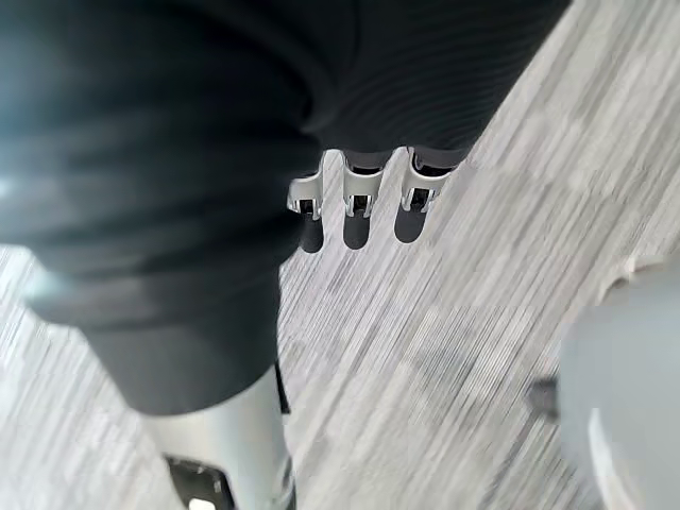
Looking at this photo, what's the depth of the surface at (593, 65), in cm?
=> 46.7 cm.
Does the surface at (363, 439) lie beyond 30 cm of the camera? Return a boolean.
=> True
Report the point-to-point distance between the surface at (405, 198) and the surface at (593, 65). In cm, please.
=> 53.8 cm.
which one is more distant the surface at (405, 198) or the surface at (473, 362)
=> The surface at (473, 362).
How far away does the surface at (332, 214) sit from the point where this was shot, in cm?
=> 59.6 cm.
In three-dimensional space, how far apart are the surface at (332, 214) and the surface at (424, 275), in cm?
=> 20.3 cm.
From the camera, how far is the surface at (299, 396), in cm?
=> 57.4 cm.
Give the depth of the surface at (424, 275) relative to the camera. In cm, please.
=> 51.9 cm.
